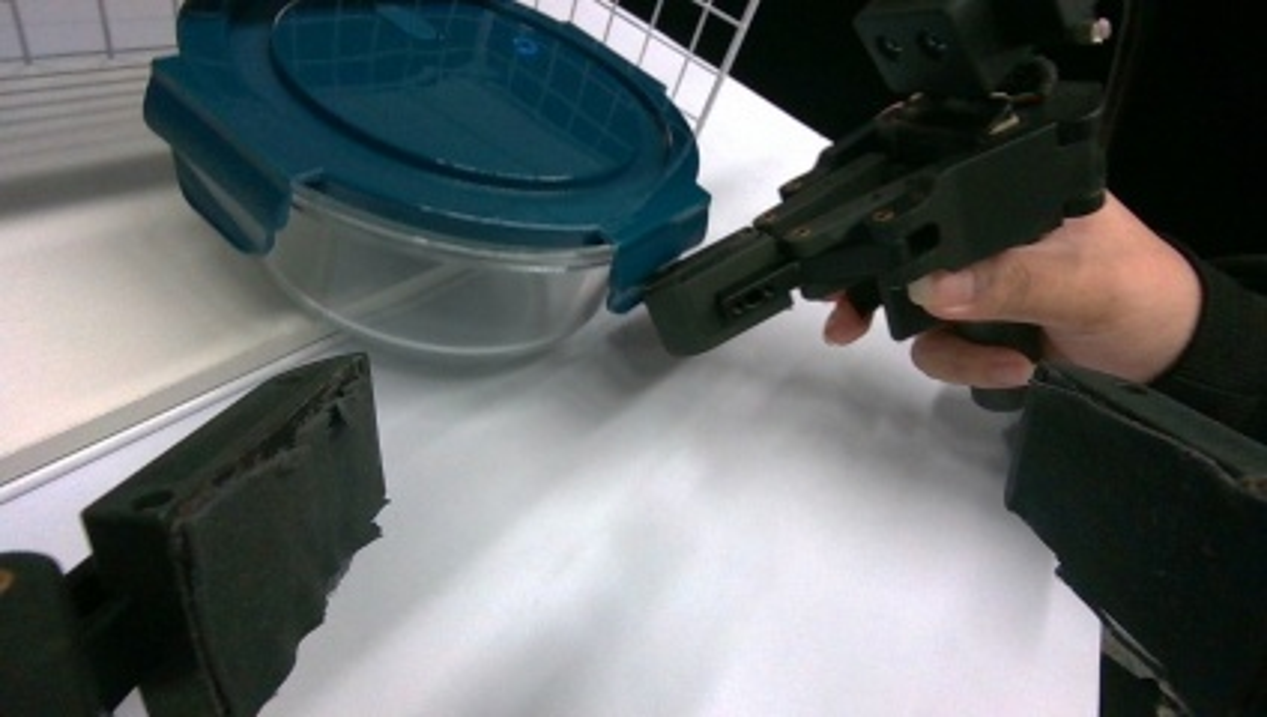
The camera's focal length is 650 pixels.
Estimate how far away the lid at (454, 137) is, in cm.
17.5
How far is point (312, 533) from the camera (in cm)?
6.8
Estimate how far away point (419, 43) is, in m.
0.210
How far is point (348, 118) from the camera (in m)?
0.168
